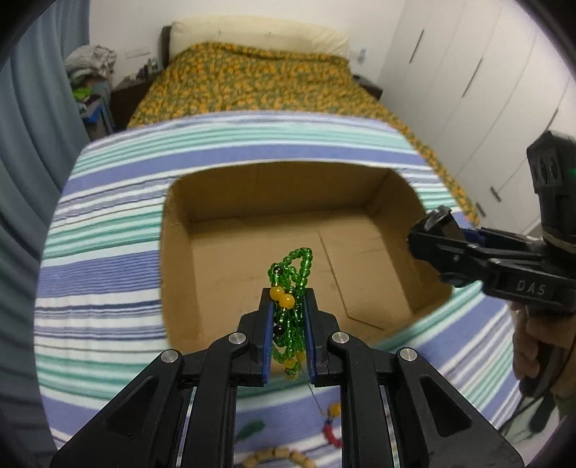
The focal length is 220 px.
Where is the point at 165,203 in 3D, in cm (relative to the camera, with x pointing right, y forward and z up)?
(-11.8, 19.3, 3.5)

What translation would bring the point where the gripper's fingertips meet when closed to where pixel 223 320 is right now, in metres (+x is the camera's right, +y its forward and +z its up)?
(-0.067, 0.090, -0.053)

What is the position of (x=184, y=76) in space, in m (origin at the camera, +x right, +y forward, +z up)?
(-0.732, 1.167, 1.175)

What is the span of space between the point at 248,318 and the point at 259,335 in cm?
1.5

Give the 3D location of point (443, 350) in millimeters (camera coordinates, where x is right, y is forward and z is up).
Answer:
(233, 237, -166)

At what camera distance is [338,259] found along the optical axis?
286 millimetres

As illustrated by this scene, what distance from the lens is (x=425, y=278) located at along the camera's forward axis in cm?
24.5

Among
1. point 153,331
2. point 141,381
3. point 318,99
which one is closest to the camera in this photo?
point 141,381

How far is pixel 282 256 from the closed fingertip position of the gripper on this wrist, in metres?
0.145

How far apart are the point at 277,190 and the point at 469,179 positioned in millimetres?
1995

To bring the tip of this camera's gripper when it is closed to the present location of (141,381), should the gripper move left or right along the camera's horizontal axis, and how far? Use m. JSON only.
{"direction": "left", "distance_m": 0.044}

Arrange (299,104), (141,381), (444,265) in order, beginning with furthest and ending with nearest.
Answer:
1. (299,104)
2. (444,265)
3. (141,381)

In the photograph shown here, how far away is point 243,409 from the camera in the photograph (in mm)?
177

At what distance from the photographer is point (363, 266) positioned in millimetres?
285

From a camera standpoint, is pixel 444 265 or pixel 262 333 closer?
pixel 262 333

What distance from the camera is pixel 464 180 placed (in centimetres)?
142.8

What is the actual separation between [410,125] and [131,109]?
8.977 ft

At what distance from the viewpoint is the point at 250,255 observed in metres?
0.267

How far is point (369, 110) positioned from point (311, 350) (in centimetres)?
164.9

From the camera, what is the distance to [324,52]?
1.526 meters

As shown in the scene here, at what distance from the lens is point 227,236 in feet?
0.896

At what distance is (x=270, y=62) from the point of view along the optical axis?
55.00 inches

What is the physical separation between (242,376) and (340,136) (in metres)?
0.506

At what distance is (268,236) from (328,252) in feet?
0.267

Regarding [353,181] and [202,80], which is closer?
[353,181]

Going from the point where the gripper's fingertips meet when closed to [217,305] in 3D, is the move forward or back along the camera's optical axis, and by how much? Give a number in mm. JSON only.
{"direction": "forward", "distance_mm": 98}
